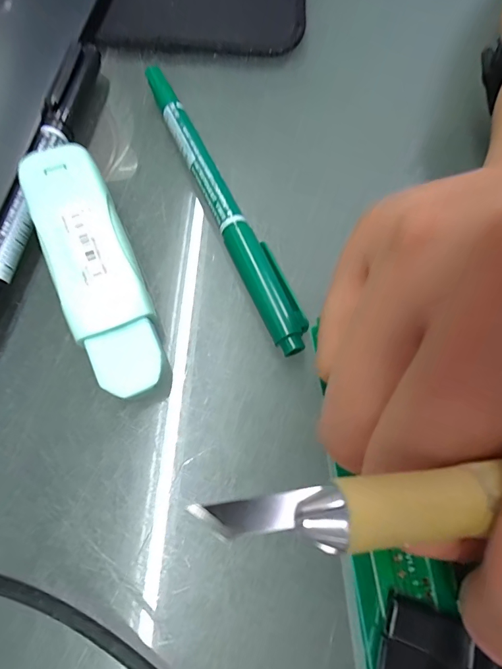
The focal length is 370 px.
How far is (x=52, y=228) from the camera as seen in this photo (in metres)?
0.112

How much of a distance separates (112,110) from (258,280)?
0.382ft

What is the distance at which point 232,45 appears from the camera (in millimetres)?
175

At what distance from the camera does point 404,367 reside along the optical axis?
0.069 metres

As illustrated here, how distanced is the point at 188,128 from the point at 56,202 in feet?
0.203

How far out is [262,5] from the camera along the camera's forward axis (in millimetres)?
201

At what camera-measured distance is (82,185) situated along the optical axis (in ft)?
0.386

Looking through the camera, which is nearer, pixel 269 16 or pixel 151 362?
pixel 151 362

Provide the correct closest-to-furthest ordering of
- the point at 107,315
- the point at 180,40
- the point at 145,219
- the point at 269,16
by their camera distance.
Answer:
1. the point at 107,315
2. the point at 145,219
3. the point at 180,40
4. the point at 269,16

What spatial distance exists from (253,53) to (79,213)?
5.01 inches

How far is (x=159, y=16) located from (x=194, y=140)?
0.095m

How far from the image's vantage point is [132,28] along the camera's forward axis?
0.179 metres

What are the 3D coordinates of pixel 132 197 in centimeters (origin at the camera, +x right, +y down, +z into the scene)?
(-4.6, -5.4, 14.3)

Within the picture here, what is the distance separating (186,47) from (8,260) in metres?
0.134

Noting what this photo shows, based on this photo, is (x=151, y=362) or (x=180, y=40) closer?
(x=151, y=362)

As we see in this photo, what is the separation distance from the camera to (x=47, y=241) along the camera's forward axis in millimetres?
111

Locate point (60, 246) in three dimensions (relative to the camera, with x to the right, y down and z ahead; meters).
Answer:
(-0.057, -0.026, 0.110)

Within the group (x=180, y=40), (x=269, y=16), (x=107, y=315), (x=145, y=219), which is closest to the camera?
(x=107, y=315)

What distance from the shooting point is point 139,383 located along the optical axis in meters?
0.105

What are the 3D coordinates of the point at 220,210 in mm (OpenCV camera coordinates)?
(-11, -44, 130)

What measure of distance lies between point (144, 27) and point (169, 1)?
0.96 inches

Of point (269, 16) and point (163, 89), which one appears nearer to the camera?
point (163, 89)

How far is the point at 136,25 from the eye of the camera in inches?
7.09
